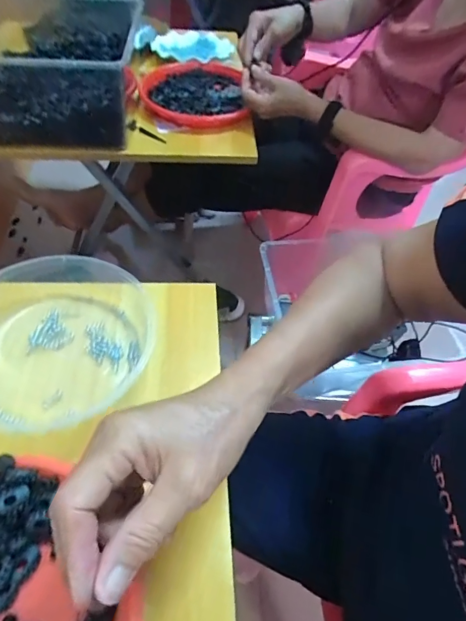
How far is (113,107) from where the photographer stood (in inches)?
24.59

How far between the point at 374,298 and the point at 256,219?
610 mm

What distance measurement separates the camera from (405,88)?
710 mm

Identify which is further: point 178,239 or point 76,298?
point 178,239

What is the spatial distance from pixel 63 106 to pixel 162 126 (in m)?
0.173

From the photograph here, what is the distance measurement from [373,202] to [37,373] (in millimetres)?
756

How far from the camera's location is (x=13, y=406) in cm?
35.3

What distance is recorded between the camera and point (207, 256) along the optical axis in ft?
3.819

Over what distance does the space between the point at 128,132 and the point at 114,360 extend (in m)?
0.494

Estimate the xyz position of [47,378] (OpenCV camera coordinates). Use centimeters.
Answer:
(-17.6, 6.4, 37.4)

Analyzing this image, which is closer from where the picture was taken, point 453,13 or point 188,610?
point 188,610

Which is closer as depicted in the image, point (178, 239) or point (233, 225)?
point (178, 239)

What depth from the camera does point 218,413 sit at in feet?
0.751

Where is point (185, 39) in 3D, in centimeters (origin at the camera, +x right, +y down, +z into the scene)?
(-11.3, -64.9, 94.3)

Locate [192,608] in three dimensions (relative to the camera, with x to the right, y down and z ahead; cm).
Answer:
(-2.9, 21.4, 28.4)

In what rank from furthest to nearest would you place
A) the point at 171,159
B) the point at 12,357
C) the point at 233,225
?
the point at 233,225, the point at 171,159, the point at 12,357

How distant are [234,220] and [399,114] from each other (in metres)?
0.621

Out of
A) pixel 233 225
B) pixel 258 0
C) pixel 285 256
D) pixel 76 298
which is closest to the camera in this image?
pixel 76 298

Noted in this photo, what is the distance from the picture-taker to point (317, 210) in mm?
853

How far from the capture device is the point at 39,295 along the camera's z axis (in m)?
0.434

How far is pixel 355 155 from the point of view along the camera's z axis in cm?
69.3

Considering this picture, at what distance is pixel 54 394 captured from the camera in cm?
36.3
